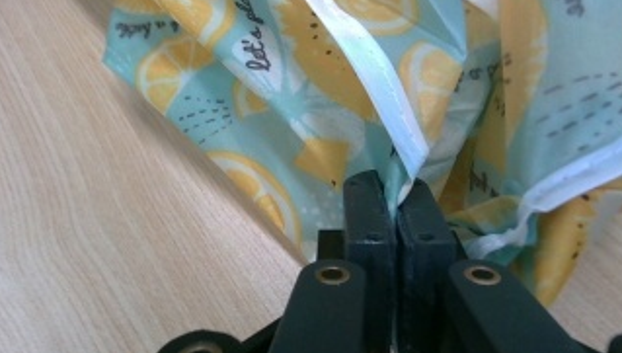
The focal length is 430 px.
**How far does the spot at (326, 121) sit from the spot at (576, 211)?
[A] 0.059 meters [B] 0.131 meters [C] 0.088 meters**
[A]

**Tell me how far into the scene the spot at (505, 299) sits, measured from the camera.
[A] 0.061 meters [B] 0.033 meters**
[A]

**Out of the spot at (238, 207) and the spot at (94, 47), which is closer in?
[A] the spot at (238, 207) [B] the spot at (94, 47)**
[A]

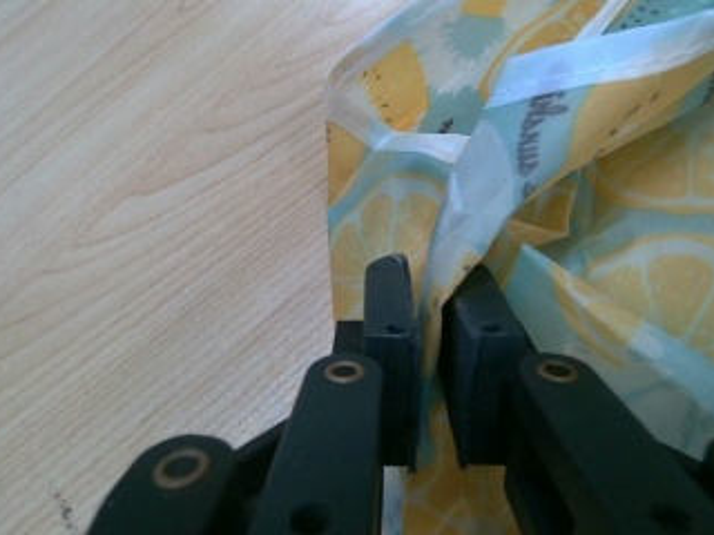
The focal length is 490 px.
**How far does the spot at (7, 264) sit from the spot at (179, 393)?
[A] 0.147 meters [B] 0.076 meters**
[B]

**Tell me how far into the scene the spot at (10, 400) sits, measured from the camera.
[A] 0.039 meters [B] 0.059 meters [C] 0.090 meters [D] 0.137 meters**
[D]

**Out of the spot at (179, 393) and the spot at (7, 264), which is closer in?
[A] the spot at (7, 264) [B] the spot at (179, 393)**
[B]

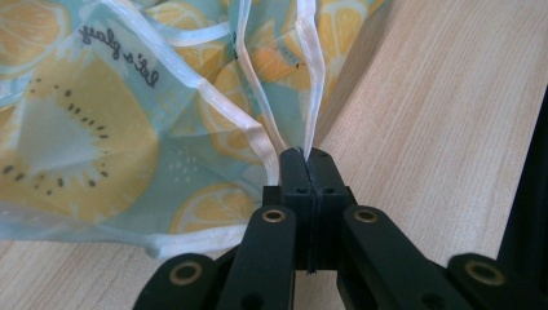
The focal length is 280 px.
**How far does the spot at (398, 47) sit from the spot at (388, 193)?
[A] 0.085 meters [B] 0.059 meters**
[A]

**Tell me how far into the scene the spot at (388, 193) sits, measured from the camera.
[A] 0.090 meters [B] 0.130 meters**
[B]

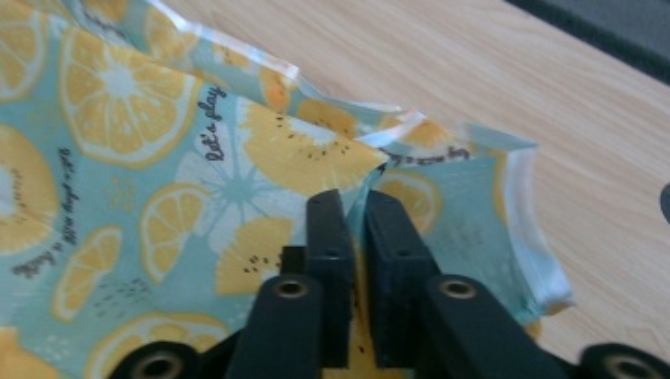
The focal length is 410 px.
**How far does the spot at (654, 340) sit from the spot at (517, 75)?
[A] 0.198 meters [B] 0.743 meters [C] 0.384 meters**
[A]

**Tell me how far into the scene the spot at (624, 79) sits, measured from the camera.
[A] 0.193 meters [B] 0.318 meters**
[B]

